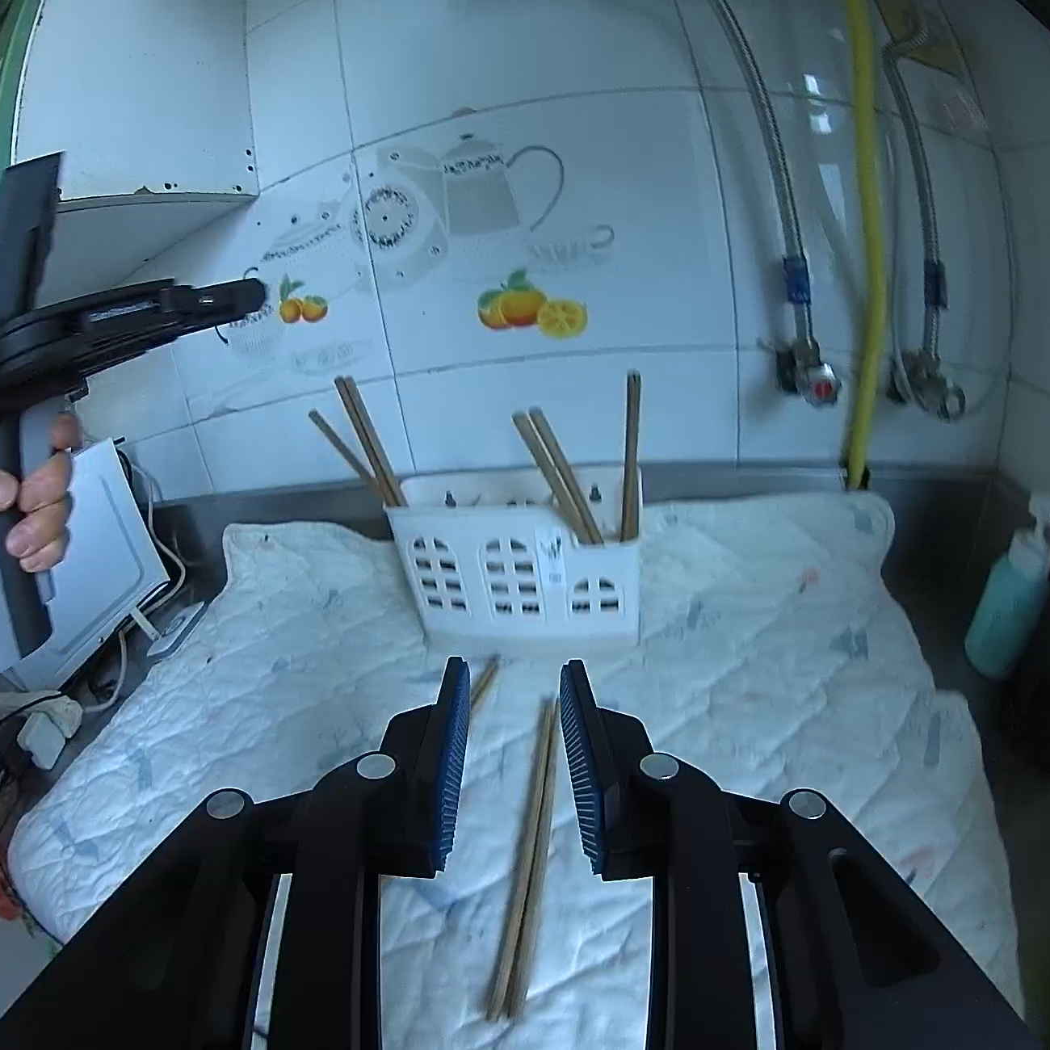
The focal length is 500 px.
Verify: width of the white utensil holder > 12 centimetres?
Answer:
yes
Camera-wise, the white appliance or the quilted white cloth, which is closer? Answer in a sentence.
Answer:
The quilted white cloth is closer.
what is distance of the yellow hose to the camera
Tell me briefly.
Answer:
Around 32.6 centimetres.
